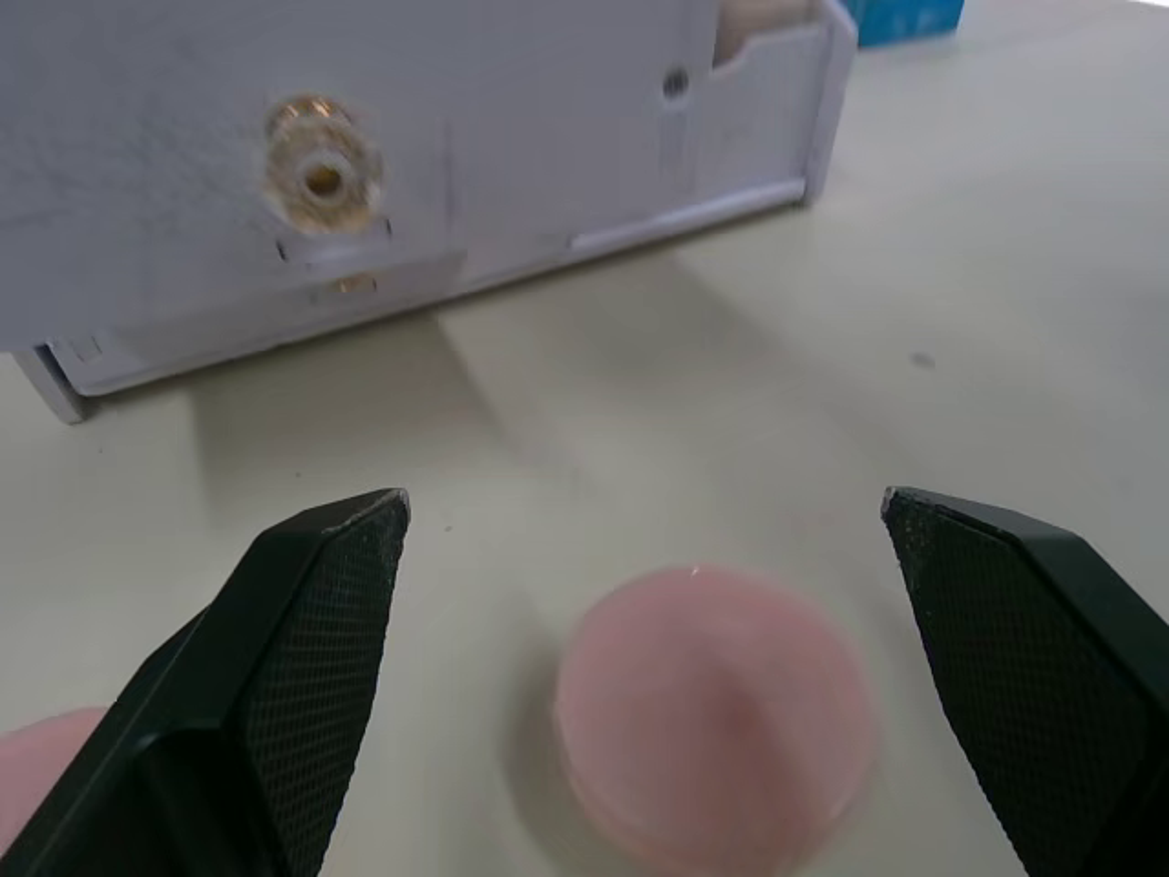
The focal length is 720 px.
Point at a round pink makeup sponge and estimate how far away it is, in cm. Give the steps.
Position in the image: (716, 729)
Edge pixels: (556, 721), (872, 721)
Span in the image = 872 − 556 = 316 px
Real span ≈ 5.3 cm
Depth = focal length × real span / span in the image = 720 × 5.3 / 316 = 12.1 cm
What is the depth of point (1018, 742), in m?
0.070
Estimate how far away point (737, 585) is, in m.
0.142
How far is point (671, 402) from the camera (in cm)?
19.4
